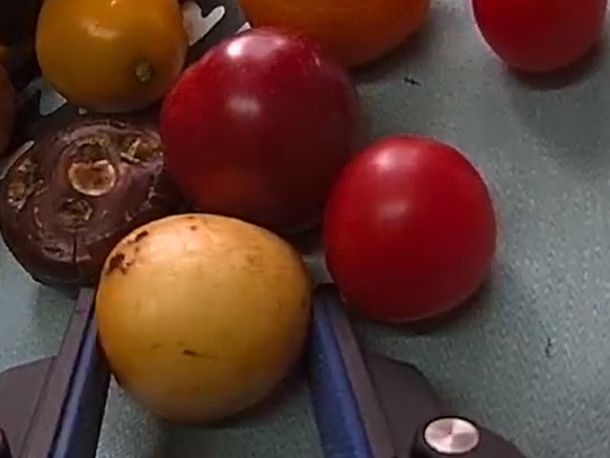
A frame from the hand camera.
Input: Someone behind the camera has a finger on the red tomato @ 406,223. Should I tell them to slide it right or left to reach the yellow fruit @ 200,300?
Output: left
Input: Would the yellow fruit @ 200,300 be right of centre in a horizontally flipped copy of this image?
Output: yes
